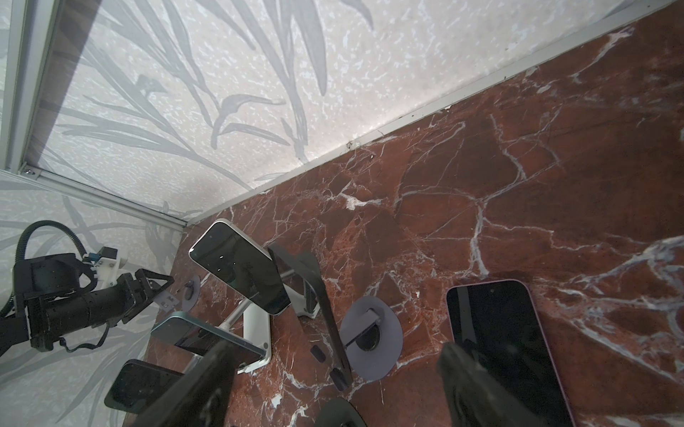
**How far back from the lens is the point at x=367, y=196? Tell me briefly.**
About 37.5 cm.

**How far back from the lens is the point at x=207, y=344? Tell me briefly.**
About 33.7 cm.

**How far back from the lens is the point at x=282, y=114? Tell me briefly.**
About 43.5 cm.

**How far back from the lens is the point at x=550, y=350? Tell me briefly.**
About 20.0 cm.

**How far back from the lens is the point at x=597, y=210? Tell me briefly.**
About 21.2 cm.

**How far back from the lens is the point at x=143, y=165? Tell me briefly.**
About 58.9 cm.

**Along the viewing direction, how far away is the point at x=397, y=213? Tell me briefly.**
Depth: 33.3 cm.

